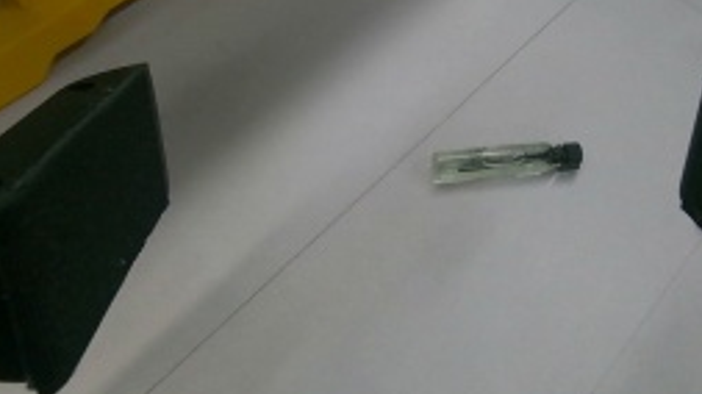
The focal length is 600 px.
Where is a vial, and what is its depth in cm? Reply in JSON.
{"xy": [506, 159], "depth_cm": 20.8}
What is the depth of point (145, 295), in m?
0.182
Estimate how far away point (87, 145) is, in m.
0.077
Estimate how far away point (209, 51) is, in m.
0.229
